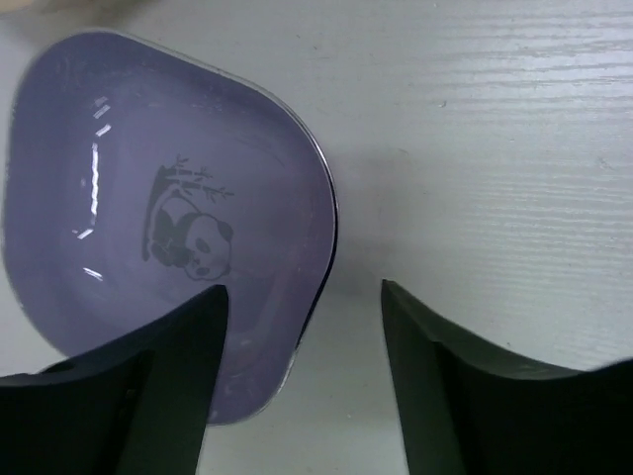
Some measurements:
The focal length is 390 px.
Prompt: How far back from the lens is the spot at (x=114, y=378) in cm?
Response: 6.7 centimeters

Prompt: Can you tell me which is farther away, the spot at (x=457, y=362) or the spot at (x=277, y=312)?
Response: the spot at (x=277, y=312)

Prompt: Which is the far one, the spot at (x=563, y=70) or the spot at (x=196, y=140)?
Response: the spot at (x=196, y=140)

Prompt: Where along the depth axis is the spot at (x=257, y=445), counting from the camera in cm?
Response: 20.3 centimeters

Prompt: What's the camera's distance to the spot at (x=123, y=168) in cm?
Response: 18.3 centimeters

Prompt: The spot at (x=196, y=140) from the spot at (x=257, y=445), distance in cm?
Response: 15.6 centimeters

